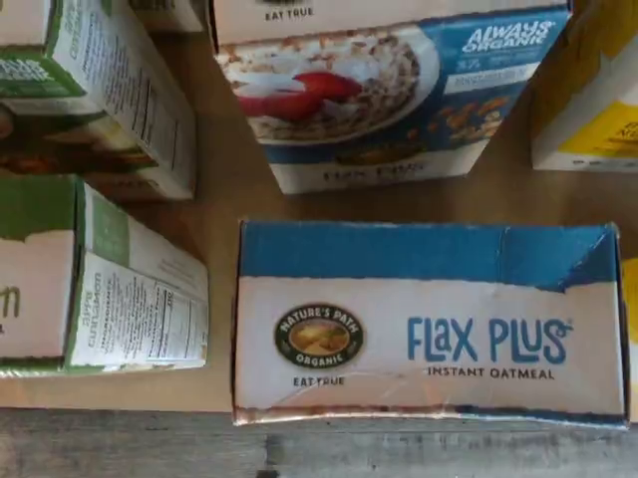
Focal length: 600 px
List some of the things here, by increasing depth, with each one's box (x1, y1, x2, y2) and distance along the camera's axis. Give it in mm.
blue white oatmeal box: [233, 222, 629, 427], 196 mm
green white oatmeal box: [0, 175, 208, 375], 203 mm
green white oatmeal box: [0, 0, 196, 200], 244 mm
blue white oatmeal box: [214, 0, 570, 193], 248 mm
yellow white box: [530, 0, 638, 172], 320 mm
brown cardboard sheet: [0, 37, 638, 411], 409 mm

